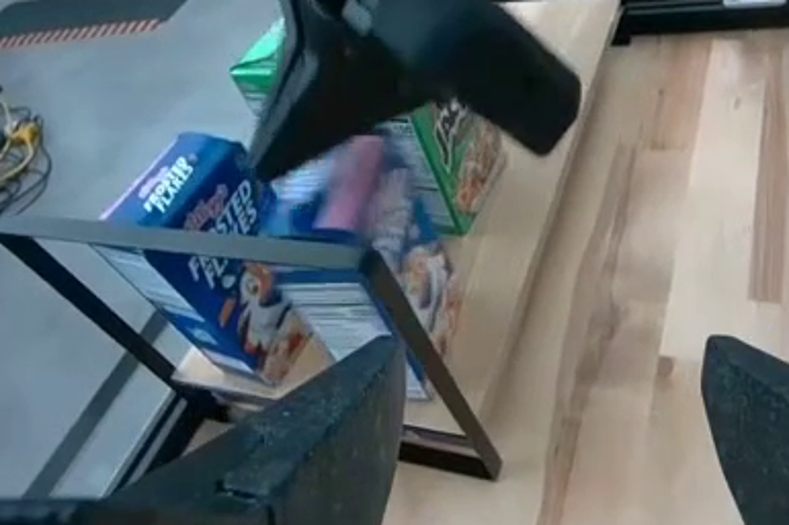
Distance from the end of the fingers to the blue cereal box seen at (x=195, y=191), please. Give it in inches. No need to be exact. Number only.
10

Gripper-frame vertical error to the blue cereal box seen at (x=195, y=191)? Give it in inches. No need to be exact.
down by 1

